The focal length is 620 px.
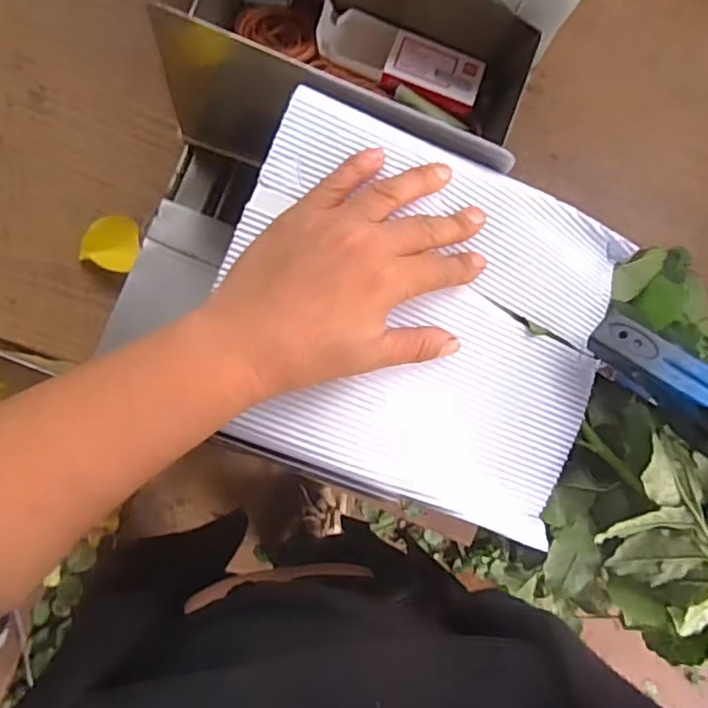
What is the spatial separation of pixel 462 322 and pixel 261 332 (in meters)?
0.118

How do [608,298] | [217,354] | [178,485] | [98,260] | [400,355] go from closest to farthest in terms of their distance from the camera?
1. [217,354]
2. [400,355]
3. [608,298]
4. [98,260]
5. [178,485]

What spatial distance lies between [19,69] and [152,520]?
97.1 cm

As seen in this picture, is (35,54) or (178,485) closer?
(35,54)

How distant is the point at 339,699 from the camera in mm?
258

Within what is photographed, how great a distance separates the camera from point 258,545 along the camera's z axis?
50.05 inches

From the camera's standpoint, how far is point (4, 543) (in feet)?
0.671

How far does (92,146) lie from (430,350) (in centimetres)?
31.6

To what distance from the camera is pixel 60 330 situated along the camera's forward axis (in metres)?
0.440

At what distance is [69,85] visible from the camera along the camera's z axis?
45.9 cm

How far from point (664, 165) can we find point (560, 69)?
11.7cm

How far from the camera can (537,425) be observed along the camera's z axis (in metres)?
0.336

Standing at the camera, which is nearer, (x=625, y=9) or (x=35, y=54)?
(x=35, y=54)

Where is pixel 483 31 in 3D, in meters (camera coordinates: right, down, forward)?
(0.091, -0.227, 0.436)

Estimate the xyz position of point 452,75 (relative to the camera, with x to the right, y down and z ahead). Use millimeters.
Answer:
(70, -199, 442)

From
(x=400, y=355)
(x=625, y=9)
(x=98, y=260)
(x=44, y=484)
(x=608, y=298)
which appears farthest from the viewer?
(x=625, y=9)

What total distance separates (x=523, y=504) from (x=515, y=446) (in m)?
0.032

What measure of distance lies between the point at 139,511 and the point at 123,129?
3.117 feet

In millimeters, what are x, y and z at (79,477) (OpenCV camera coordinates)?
(-97, 43, 219)

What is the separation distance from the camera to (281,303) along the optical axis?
10.12 inches

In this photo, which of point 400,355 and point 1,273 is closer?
point 400,355

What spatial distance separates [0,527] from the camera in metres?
0.202

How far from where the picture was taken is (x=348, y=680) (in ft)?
0.895
